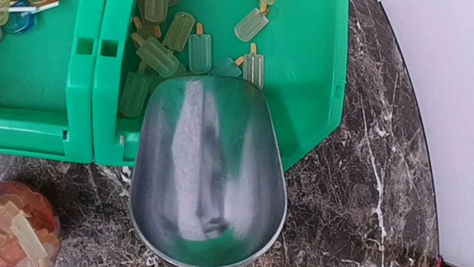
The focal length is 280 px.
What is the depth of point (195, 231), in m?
0.10
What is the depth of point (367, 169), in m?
0.29
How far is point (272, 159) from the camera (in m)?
0.11
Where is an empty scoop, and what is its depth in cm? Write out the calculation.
Pixel: (206, 170)
Edge pixels: (130, 209), (286, 209)
Apparent span = 286 - 130 = 156 px
Real span ≈ 5.6 cm
Depth = focal length · real span / apparent span = 280 · 5.6 / 156 = 10.1 cm
